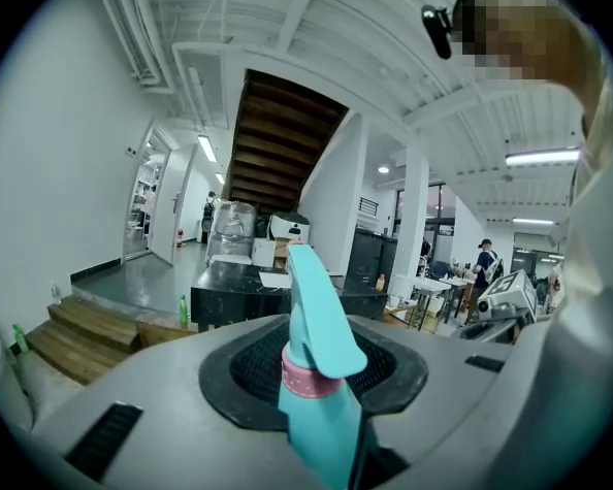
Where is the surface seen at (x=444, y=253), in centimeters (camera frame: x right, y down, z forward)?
(575.2, 37.2, 523.1)

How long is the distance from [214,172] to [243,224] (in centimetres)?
411.2

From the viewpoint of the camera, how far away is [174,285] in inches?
58.90

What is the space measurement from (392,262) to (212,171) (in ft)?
18.293

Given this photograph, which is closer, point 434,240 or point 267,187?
point 267,187

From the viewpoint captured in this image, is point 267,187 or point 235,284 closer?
point 235,284

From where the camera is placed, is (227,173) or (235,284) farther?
(227,173)

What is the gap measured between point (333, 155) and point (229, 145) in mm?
2548

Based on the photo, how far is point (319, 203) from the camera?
2169 mm

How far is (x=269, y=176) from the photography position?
8.066ft

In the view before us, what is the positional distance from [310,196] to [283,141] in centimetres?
94.8

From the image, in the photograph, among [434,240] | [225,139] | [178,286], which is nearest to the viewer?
[178,286]

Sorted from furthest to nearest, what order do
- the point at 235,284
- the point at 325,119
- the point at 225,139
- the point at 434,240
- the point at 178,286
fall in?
the point at 434,240 → the point at 225,139 → the point at 325,119 → the point at 178,286 → the point at 235,284

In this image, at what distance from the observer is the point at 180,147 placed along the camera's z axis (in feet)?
7.578

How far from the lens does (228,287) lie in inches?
22.34

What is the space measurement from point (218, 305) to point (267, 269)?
1.633 feet

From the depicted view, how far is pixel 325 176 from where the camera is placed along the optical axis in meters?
2.113

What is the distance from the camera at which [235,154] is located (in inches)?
78.89

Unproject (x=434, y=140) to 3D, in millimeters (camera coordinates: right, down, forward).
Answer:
(1918, -1556, 1645)

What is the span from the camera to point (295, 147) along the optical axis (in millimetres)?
2060

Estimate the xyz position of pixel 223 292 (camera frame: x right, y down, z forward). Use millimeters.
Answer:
(-304, 175, 521)

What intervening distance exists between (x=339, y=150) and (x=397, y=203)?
629.0 centimetres

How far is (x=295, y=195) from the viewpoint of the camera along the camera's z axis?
2890mm
